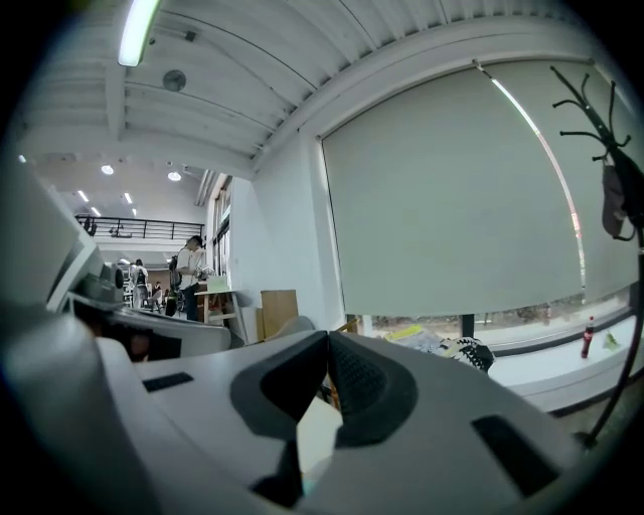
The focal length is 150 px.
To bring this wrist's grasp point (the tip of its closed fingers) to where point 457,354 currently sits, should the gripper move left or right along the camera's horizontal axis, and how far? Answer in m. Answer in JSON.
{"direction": "right", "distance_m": 0.432}

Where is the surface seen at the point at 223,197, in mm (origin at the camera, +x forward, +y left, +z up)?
(4831, 3895, 2241)

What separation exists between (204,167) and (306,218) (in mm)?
1701

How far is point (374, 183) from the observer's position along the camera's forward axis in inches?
41.91

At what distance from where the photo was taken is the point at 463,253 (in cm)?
70.3

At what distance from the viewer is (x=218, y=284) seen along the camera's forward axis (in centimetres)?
198.2

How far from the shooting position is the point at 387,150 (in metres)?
0.982

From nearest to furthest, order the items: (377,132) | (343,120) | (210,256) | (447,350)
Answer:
(447,350)
(377,132)
(343,120)
(210,256)

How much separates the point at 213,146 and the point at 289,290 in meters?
2.148

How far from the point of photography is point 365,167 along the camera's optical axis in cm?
111.0

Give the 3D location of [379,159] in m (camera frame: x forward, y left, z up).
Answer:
(1.029, -0.402, 0.762)

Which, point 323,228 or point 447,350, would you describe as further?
point 323,228

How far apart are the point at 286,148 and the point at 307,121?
0.392 meters

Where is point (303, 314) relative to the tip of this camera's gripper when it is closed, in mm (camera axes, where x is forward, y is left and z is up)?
(1156, 206, -440)

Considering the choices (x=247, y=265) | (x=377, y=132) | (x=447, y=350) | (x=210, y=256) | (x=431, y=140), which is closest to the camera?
(x=447, y=350)

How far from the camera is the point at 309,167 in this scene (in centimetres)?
125.3

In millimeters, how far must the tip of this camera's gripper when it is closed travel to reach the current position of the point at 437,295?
975

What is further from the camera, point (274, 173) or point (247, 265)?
point (247, 265)

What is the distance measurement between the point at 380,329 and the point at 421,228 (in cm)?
94.6

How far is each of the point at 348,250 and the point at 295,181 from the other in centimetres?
84.8

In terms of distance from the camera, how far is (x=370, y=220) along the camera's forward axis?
109.2 cm

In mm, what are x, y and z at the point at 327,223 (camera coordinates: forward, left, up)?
(1290, 4, 290)

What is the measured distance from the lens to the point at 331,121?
4.090 ft

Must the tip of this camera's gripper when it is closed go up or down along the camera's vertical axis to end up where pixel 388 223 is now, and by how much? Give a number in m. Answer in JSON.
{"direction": "up", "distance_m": 0.287}

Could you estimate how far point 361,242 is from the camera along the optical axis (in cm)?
114.3

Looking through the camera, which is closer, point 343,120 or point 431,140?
point 431,140

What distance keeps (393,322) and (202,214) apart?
821.0cm
